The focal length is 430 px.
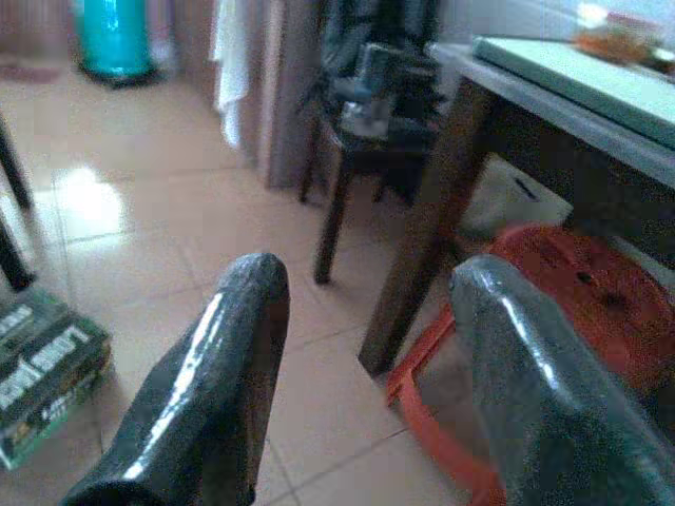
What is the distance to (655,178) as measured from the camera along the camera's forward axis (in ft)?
1.24

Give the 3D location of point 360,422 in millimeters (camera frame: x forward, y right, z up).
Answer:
(849, 44, -346)

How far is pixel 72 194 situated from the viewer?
46.15 inches

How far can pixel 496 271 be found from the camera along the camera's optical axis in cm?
8.8

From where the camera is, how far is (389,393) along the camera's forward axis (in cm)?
87.0

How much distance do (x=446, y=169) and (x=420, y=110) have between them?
415 mm

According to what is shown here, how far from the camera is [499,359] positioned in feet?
0.25

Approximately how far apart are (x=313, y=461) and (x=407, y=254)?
16.43 inches

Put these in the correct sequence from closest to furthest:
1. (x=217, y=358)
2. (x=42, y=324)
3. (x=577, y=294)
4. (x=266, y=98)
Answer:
(x=217, y=358) < (x=577, y=294) < (x=42, y=324) < (x=266, y=98)

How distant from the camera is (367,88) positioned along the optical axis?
0.89 metres

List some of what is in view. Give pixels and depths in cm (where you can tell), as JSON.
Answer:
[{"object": "teal bin", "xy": [112, 36]}, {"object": "table leg", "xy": [423, 232], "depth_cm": 70.1}]

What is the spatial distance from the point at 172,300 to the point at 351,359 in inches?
16.87

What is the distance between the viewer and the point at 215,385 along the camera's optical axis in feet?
0.20

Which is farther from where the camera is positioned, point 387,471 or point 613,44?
point 387,471

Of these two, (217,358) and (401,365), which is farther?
(401,365)

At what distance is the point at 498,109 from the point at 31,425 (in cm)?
83.0

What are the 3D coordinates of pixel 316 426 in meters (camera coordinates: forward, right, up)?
(0.829, -0.042, -0.346)

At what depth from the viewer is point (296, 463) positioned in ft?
2.54
